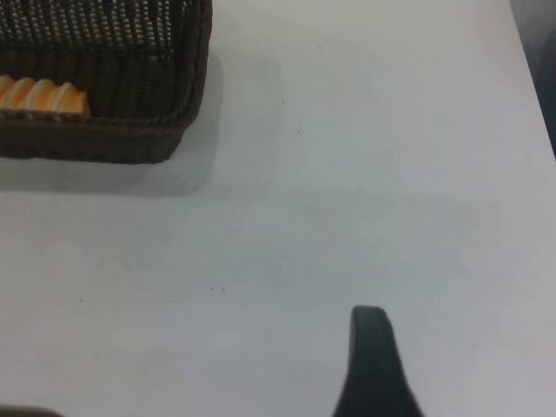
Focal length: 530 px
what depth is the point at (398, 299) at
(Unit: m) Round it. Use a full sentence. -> The estimated depth of the point at (398, 299) from the camera is 0.46m.
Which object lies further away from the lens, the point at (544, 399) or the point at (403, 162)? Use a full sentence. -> Between the point at (544, 399) and the point at (403, 162), the more distant from the lens is the point at (403, 162).
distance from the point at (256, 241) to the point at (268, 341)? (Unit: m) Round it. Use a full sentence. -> The distance separating the point at (256, 241) and the point at (268, 341) is roughly 0.09m.
